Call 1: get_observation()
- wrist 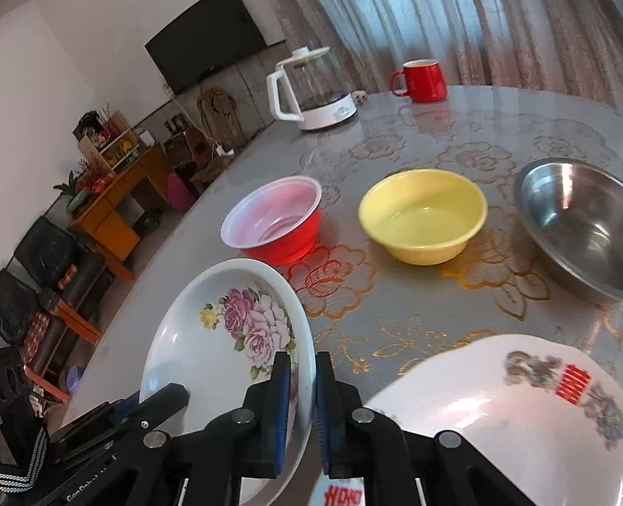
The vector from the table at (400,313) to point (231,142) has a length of 2315 mm.
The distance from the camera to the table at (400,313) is 214 mm.
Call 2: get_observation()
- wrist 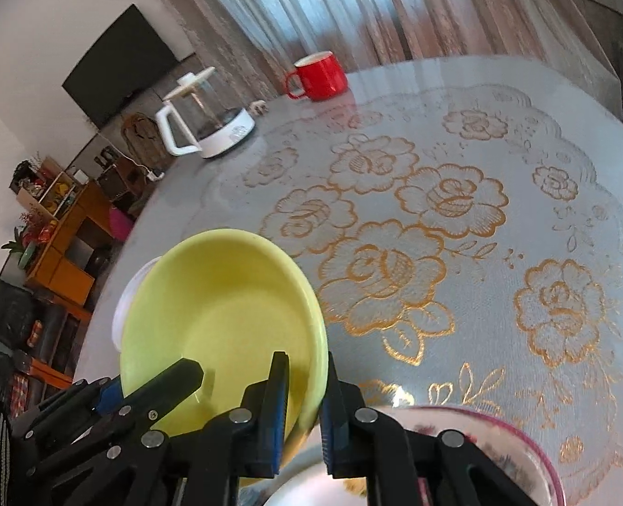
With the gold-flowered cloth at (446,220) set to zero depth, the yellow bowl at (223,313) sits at -90 mm.
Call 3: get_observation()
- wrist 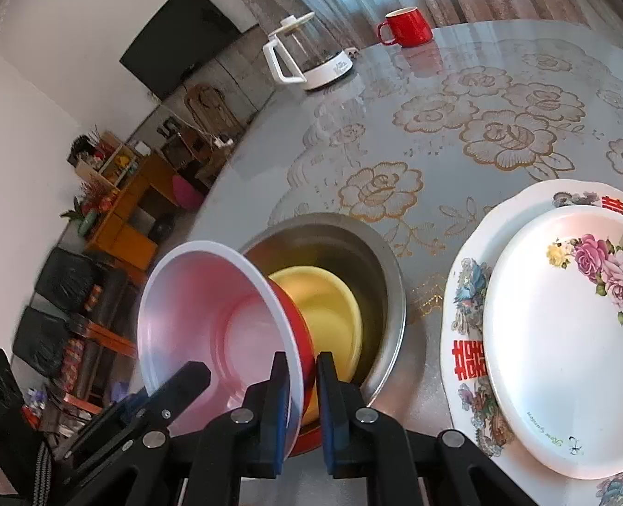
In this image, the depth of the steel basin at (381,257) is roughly 162 mm.
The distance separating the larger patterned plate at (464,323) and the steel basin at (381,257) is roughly 60 mm.
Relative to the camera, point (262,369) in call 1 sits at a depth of 145 mm.
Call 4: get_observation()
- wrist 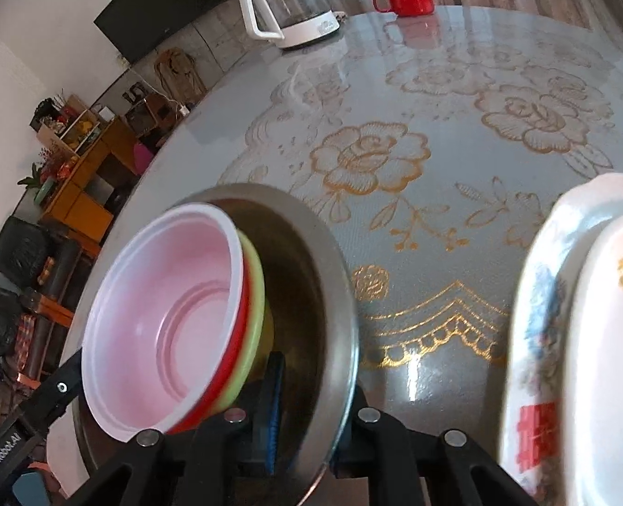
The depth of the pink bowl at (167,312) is 149 mm.
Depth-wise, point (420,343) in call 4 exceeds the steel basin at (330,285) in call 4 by 27 mm.
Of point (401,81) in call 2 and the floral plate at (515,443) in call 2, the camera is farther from point (401,81) in call 2.
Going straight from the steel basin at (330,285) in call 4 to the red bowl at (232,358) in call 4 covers 40 mm.
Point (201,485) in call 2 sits 44 mm from the camera.
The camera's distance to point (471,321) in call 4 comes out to 112 mm.
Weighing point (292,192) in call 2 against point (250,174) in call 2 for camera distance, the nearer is point (292,192) in call 2.
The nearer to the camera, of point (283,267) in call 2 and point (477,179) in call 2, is point (283,267) in call 2.
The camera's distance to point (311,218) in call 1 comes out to 263 mm.
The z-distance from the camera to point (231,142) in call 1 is 2181 mm.
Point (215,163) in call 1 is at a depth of 2073 mm.
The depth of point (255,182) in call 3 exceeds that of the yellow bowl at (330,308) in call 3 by 219 mm.
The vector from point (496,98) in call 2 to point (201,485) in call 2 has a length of 516 mm.
